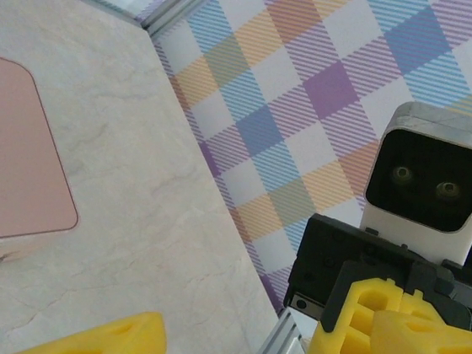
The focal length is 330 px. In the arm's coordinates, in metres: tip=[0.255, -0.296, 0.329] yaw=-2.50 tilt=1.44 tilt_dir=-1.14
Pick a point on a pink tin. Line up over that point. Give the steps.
Pink tin: pixel (25, 161)
Spot straight below the gripper: left of the picture
Gap right in the picture ≈ -0.057 m (measured in the arm's xy plane; from this camera angle, the point appears right of the landing spot)
Gap up in the picture ≈ 0.194 m
Picture right, in the arm's axes = (cos(yaw), sin(yaw)) = (cos(-2.50), sin(-2.50)) = (-0.801, -0.598)
Picture up, in the arm's axes = (-sin(yaw), cos(yaw)) = (0.598, -0.801)
Move = gap right × picture right + gap up × picture up = -0.057 × (-0.801, -0.598) + 0.194 × (0.598, -0.801) = (0.162, -0.121) m
Goal = tip + move = (0.255, -0.296) + (0.162, -0.121) = (0.417, -0.417) m
Length of the move = √(0.162² + (-0.121)²) = 0.202 m
Lined up before the move (within 0.02 m)? 0.202 ≥ 0.02, so no
